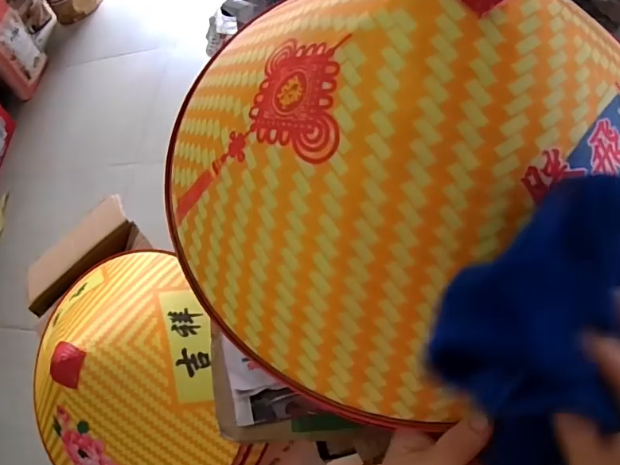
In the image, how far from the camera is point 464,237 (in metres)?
0.23

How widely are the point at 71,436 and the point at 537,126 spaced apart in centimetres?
64.7

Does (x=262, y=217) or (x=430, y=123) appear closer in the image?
(x=430, y=123)

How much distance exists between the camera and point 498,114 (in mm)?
217

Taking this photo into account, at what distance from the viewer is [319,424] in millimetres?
394

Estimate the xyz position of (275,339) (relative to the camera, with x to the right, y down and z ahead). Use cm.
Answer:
(-2.1, 6.2, 28.5)

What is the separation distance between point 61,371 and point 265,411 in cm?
29.6

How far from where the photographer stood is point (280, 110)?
0.893 feet

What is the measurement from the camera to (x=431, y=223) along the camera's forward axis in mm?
235

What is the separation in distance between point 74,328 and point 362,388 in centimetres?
47.7

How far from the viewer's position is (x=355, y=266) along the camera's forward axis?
0.25 m

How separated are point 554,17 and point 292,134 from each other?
6.09 inches

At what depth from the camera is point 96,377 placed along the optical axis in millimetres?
544

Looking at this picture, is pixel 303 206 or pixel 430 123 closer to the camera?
pixel 430 123

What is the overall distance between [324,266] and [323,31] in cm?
13.1

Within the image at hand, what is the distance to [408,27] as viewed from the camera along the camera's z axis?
0.22 meters

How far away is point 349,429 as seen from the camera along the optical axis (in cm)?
39.3

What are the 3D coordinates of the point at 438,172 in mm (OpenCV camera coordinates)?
(61, -29, 229)

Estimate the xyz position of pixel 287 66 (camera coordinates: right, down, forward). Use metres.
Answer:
(-0.015, -0.096, 0.273)

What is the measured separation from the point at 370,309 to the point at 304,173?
3.16 inches
